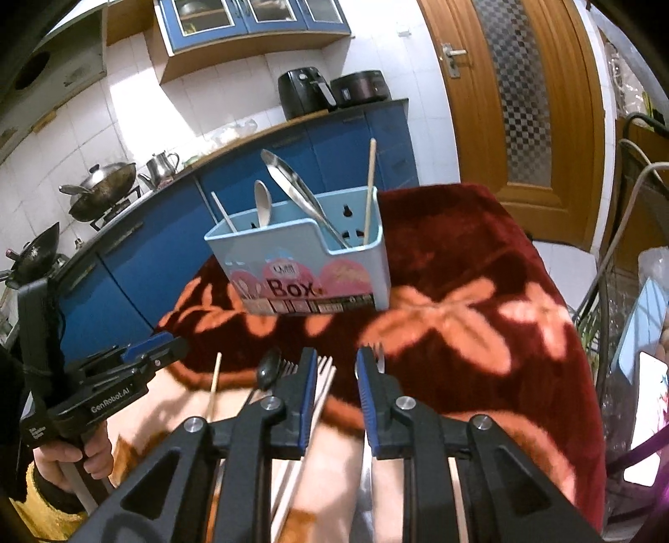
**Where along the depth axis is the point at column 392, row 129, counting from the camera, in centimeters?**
Roughly 118.7 centimeters from the viewpoint.

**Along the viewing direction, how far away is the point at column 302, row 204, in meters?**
Estimated at 0.256 meters.

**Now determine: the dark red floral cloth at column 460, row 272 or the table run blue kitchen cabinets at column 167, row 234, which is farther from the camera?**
The table run blue kitchen cabinets is more distant.

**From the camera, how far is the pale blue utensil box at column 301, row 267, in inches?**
The camera is 9.6 inches from the pale blue utensil box at column 301, row 267.

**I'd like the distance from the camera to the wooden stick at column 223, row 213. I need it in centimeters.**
It's roughly 29.2 centimeters from the lens.

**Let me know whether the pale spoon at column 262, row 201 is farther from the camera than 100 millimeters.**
yes

